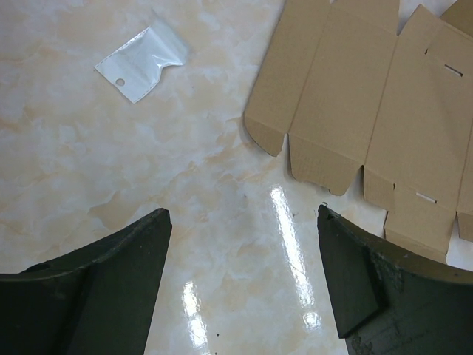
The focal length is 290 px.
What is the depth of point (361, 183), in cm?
31.6
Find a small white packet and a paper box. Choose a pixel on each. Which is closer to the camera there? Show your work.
Small white packet: at (134, 66), depth ~ 26.9 cm
Paper box: at (375, 99), depth ~ 33.5 cm
Compare the depths: 26.9 < 33.5
Closer: small white packet
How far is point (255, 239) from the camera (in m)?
0.280
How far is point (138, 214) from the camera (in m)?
0.258
